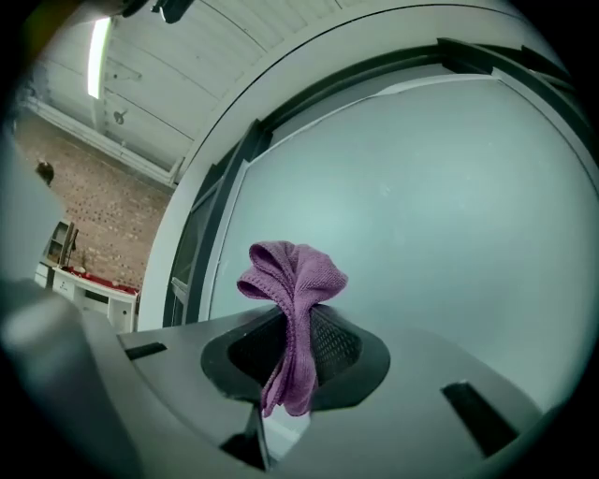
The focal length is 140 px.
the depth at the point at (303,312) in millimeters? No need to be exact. about 94 millimetres
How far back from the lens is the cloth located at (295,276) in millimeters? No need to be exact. about 102 millimetres
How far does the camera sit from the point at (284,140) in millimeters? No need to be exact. about 725 millimetres
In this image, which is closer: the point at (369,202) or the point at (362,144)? the point at (369,202)
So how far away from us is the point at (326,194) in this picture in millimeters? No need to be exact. about 415 millimetres
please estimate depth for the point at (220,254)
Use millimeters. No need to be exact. about 710 millimetres
